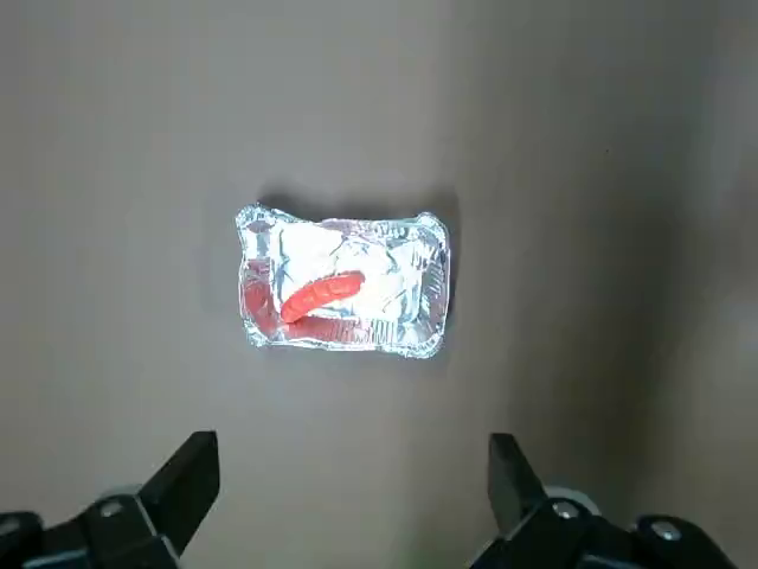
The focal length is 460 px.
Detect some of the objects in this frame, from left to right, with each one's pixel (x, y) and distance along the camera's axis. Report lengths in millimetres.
1. red chili pepper: [320, 292]; 519 mm
2. aluminum foil tray: [400, 307]; 527 mm

